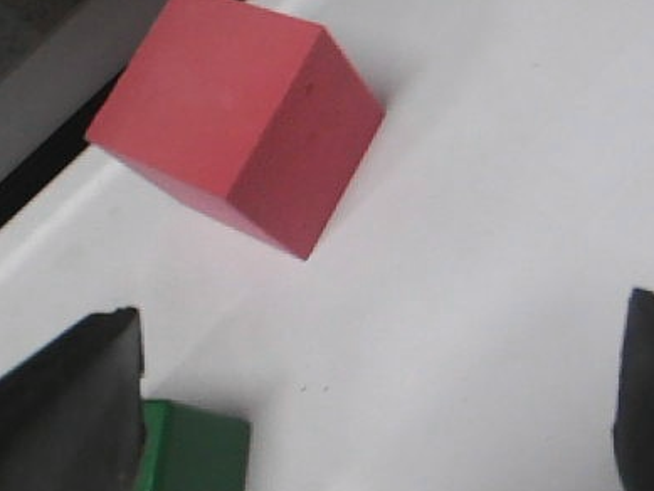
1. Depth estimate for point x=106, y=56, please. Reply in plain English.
The camera is 0.320 meters from point x=106, y=56.
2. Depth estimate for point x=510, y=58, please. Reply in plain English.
The camera is 0.279 meters from point x=510, y=58.
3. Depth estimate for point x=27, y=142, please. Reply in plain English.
The camera is 0.330 meters from point x=27, y=142.
